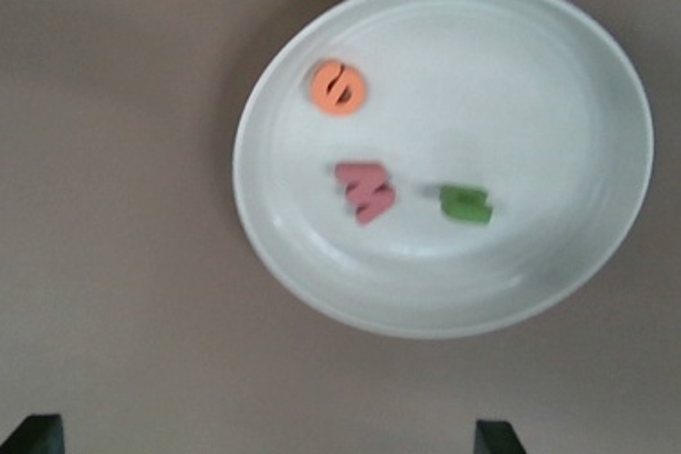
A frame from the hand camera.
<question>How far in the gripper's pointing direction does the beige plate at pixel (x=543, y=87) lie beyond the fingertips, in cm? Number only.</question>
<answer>17.3</answer>
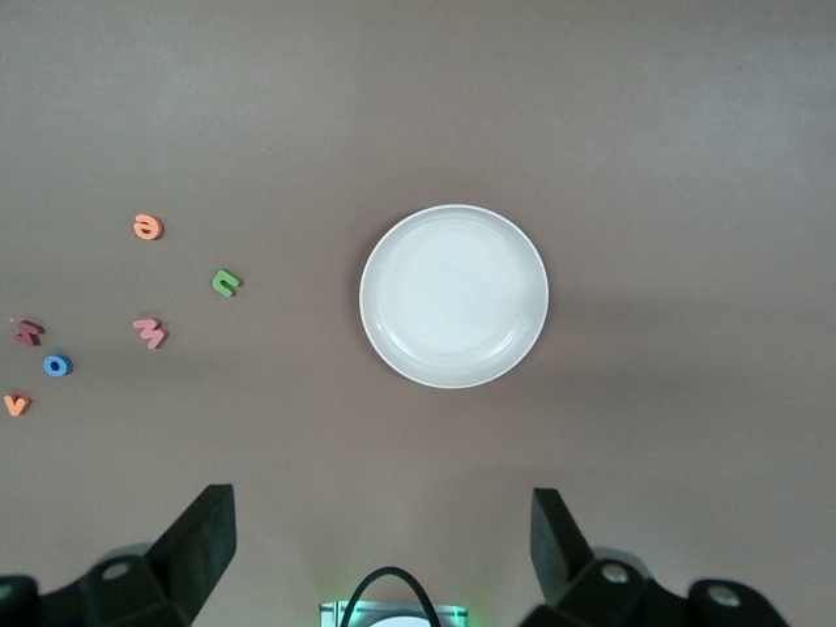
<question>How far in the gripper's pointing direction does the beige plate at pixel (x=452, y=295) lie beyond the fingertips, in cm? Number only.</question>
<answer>39.2</answer>
